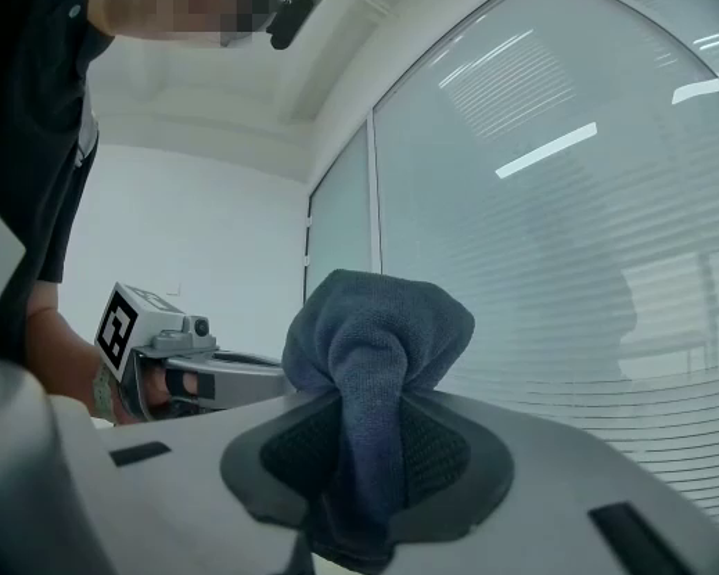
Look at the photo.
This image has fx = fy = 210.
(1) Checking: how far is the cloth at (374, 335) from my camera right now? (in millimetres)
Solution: Approximately 94mm.
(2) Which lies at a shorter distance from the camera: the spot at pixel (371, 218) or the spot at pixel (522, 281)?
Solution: The spot at pixel (522, 281) is closer.
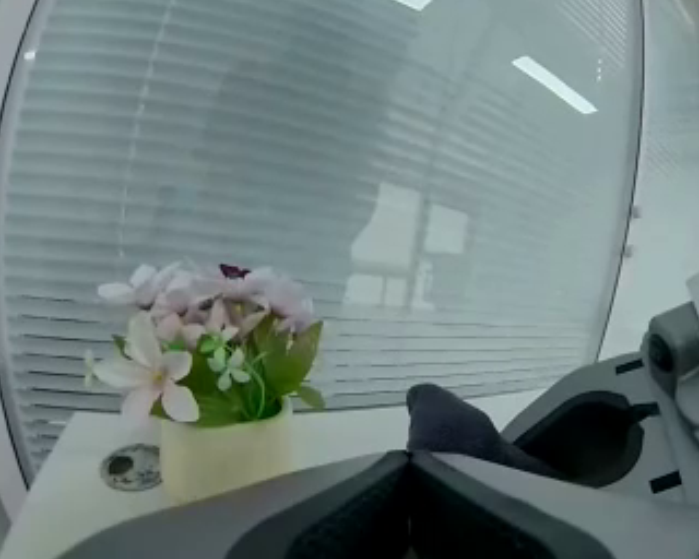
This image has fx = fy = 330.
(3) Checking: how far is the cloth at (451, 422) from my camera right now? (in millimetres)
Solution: Approximately 127mm.
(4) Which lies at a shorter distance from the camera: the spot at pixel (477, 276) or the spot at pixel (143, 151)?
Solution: The spot at pixel (143, 151) is closer.
